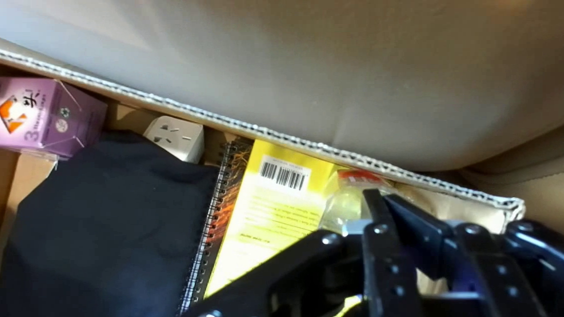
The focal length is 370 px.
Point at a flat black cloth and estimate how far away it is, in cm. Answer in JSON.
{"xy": [114, 225], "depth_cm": 35.0}
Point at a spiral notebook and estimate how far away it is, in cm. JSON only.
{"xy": [206, 230], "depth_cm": 33.5}
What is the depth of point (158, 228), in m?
0.349
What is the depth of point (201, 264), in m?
0.331
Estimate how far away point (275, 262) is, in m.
0.109
